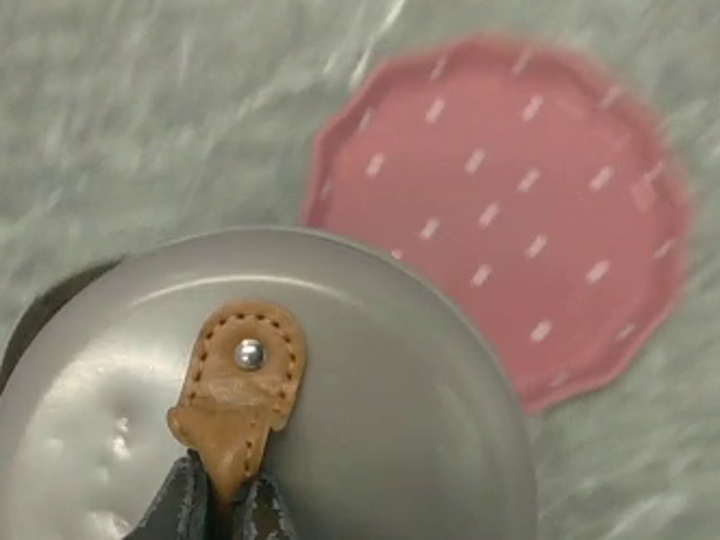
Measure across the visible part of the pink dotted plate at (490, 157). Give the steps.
True span ≈ 19.1 cm
Edge pixels: (370, 78), (659, 319)
Span in the image = sqrt((659 - 370)^2 + (319 - 78)^2) = 376 px
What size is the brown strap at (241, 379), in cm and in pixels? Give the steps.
True span ≈ 3.2 cm
Edge pixels: (206, 472), (271, 303)
Span in the image = sqrt((271 - 206)^2 + (472 - 303)^2) = 181 px
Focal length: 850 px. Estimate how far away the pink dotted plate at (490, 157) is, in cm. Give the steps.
Depth = focal length * true span / span in the image = 850 * 19.1 / 376 = 43.2 cm
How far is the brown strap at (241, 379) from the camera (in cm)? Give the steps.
Depth = focal length * true span / span in the image = 850 * 3.2 / 181 = 15.0 cm
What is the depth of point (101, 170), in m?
0.456
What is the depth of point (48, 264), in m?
0.449
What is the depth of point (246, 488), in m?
0.131
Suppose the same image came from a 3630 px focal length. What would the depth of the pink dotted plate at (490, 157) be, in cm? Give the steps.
Depth = focal length * true span / span in the image = 3630 * 19.1 / 376 = 184.4 cm
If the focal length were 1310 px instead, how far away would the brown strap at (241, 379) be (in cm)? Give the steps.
Depth = focal length * true span / span in the image = 1310 * 3.2 / 181 = 23.2 cm
